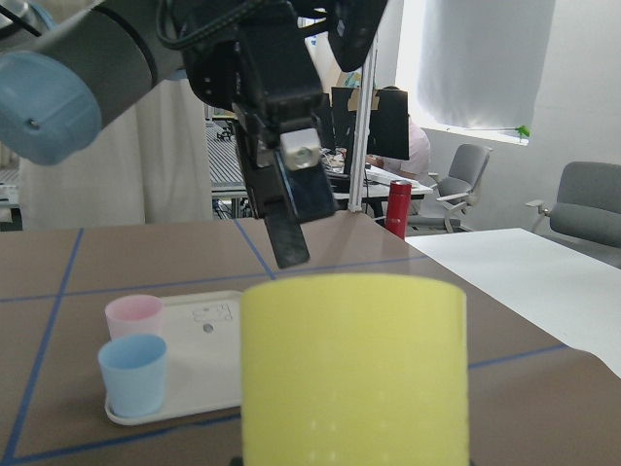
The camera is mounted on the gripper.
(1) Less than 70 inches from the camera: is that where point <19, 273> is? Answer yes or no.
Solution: yes
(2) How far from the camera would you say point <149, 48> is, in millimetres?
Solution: 347 millimetres
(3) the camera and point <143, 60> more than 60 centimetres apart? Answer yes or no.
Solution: no
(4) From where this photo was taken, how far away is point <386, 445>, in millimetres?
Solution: 109 millimetres
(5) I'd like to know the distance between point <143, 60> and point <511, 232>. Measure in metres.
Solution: 1.563 metres
